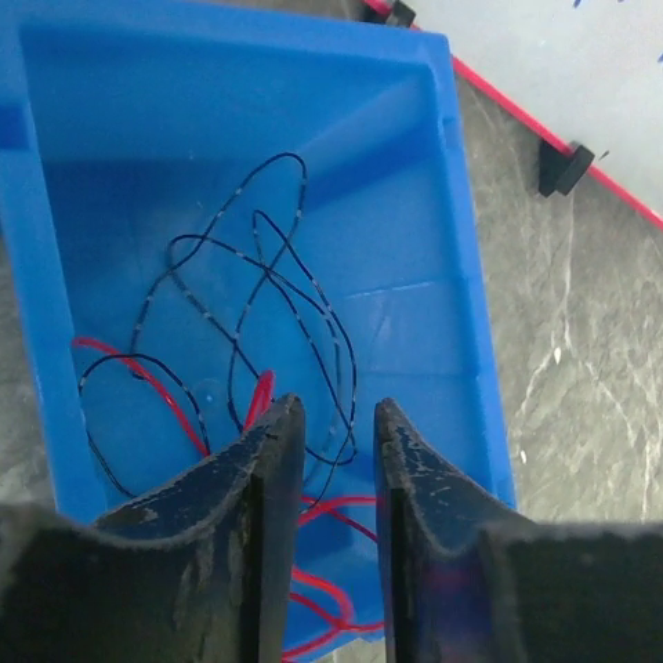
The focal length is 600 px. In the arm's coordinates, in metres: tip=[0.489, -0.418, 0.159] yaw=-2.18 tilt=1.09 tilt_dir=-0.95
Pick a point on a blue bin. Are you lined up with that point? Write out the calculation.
Blue bin: at (138, 97)
Going straight down, the gripper lands at: (178, 399)
Error right in the image: about -0.039 m
Error up in the image: about 0.098 m
Image right, in the arm's axes = (cos(yaw), sin(yaw)) = (cos(-2.18), sin(-2.18)) = (-0.572, -0.820)
Image up, in the arm's axes = (-sin(yaw), cos(yaw)) = (0.820, -0.572)
Move = error right * image right + error up * image up = -0.039 * (-0.572, -0.820) + 0.098 * (0.820, -0.572) = (0.103, -0.024) m
Target = tip + move = (0.489, -0.418) + (0.103, -0.024) = (0.592, -0.442) m
Length of the move = sqrt(0.103^2 + (-0.024)^2) = 0.106 m
Lined up (within 0.02 m)? 0.106 >= 0.02, so no
